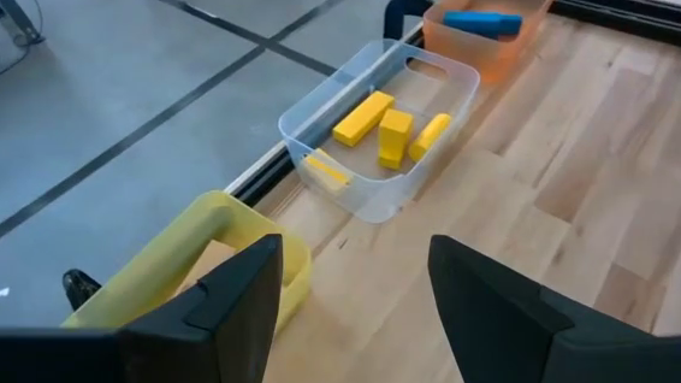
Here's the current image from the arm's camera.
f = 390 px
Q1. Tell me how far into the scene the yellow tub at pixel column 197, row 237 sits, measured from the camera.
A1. about 374 mm

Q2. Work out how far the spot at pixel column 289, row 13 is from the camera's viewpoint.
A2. about 2435 mm

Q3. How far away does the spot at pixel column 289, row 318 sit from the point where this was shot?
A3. about 344 mm

